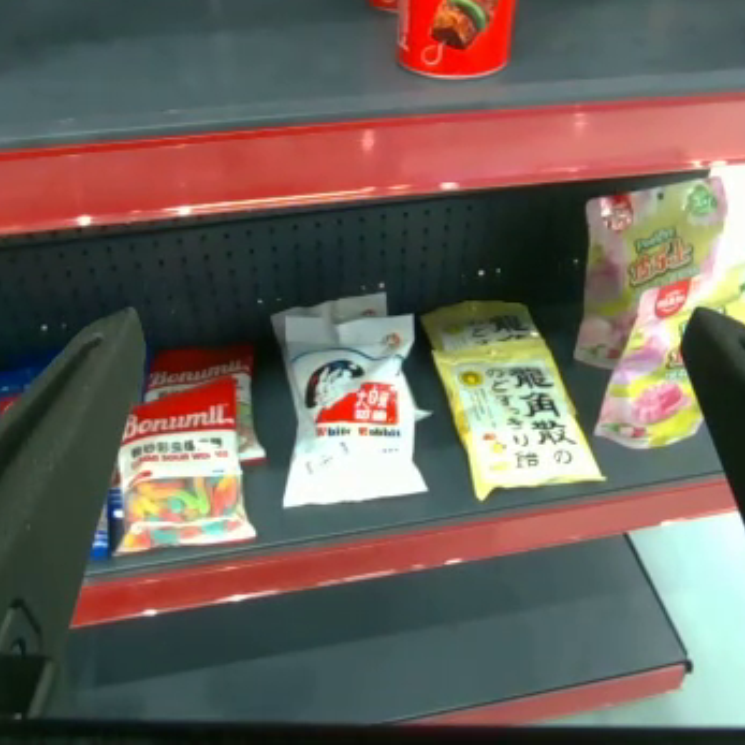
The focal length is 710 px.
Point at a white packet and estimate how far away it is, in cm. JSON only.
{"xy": [344, 357], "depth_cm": 76.2}
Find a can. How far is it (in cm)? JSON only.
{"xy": [454, 3], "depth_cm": 37.2}
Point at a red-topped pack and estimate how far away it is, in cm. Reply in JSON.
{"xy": [187, 368], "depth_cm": 82.2}
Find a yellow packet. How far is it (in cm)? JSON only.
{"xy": [520, 432], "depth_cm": 75.9}
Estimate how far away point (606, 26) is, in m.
0.46
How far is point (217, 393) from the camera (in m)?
0.77
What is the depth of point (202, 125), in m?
0.36
